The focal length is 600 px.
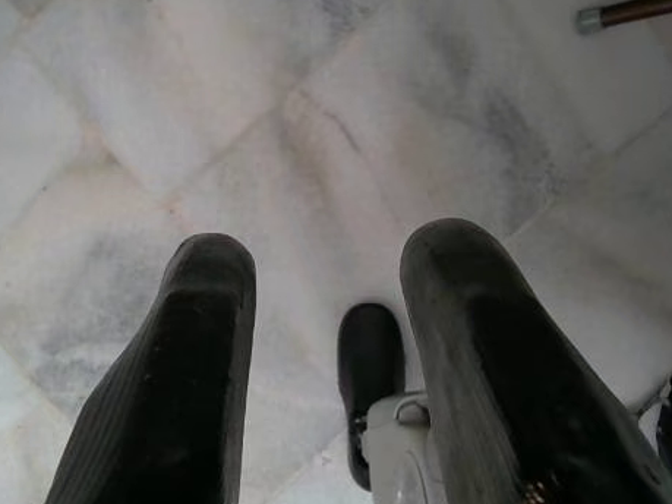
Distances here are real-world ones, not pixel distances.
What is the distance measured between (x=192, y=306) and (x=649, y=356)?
69.9 centimetres

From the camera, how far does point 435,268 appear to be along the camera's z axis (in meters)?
0.092

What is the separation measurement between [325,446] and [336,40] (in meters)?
0.453

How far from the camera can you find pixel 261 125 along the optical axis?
2.202ft

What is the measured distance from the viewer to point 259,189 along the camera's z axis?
67.1 cm

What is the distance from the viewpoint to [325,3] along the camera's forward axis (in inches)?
26.48

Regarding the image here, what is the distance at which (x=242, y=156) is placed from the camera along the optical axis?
26.41 inches

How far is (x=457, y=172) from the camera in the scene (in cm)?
67.1

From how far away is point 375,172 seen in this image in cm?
67.1

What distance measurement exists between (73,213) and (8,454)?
290 millimetres

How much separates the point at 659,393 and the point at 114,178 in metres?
0.642

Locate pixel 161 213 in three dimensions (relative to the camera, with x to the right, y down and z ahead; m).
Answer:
(-0.200, -0.044, 0.670)

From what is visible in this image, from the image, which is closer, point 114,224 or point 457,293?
point 457,293

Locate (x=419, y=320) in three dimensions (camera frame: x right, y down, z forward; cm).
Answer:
(1.3, 1.1, 9.6)

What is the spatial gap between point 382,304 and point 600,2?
41.2 cm

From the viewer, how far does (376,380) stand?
60.4 centimetres

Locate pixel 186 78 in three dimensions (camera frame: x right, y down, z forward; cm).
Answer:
(-17.3, -19.9, 67.1)

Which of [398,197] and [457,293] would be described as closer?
[457,293]

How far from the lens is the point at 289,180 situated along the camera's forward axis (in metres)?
0.671

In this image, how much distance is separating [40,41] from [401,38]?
0.421 metres
